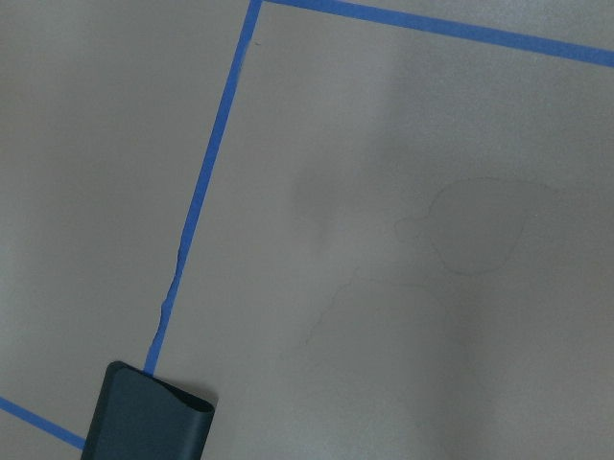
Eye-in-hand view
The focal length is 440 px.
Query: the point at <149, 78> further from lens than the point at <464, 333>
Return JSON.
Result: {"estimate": true}
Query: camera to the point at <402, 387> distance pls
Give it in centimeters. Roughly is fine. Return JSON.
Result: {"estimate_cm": 31}
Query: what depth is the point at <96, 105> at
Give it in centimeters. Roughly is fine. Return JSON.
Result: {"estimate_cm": 38}
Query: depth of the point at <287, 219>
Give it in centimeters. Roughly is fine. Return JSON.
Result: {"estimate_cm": 34}
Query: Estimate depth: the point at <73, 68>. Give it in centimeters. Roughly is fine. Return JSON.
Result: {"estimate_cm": 38}
